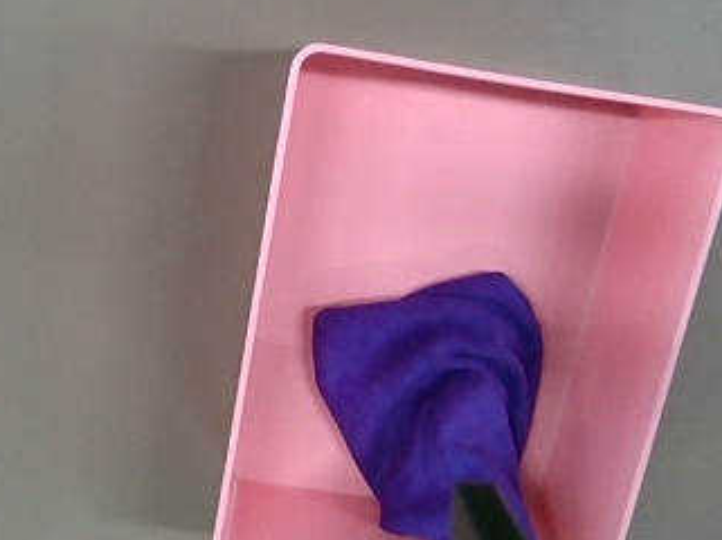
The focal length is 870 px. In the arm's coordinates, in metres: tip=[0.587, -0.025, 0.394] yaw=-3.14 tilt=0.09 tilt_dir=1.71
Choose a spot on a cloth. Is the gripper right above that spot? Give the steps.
Cloth: pixel (428, 376)
Spot straight below the gripper: (230, 151)
Error right in the picture ≈ 0.127 m
Error up in the picture ≈ -0.148 m
Picture right, in the arm's axes = (cos(yaw), sin(yaw)) = (cos(-3.14), sin(-3.14)) = (-1.000, -0.002)
Picture up, in the arm's axes = (-sin(yaw), cos(yaw)) = (0.002, -1.000)
Move = error right × picture right + error up × picture up = 0.127 × (-1.000, -0.002) + (-0.148) × (0.002, -1.000) = (-0.127, 0.148) m
Target = tip + move = (0.587, -0.025) + (-0.127, 0.148) = (0.460, 0.123) m
Distance to move = √((-0.127)² + 0.148²) = 0.195 m
Lined up (within 0.02 m)? 0.195 ≥ 0.02, so no
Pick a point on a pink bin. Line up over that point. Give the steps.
Pink bin: pixel (423, 174)
Spot straight below the gripper: (230, 151)
Error right in the picture ≈ 0.123 m
Error up in the picture ≈ -0.016 m
Picture right, in the arm's axes = (cos(yaw), sin(yaw)) = (cos(-3.14), sin(-3.14)) = (-1.000, -0.002)
Picture up, in the arm's axes = (-sin(yaw), cos(yaw)) = (0.002, -1.000)
Move = error right × picture right + error up × picture up = 0.123 × (-1.000, -0.002) + (-0.016) × (0.002, -1.000) = (-0.123, 0.016) m
Target = tip + move = (0.587, -0.025) + (-0.123, 0.016) = (0.464, -0.009) m
Distance to move = √((-0.123)² + 0.016²) = 0.124 m
Already lined up (within 0.02 m)? 0.124 ≥ 0.02, so no
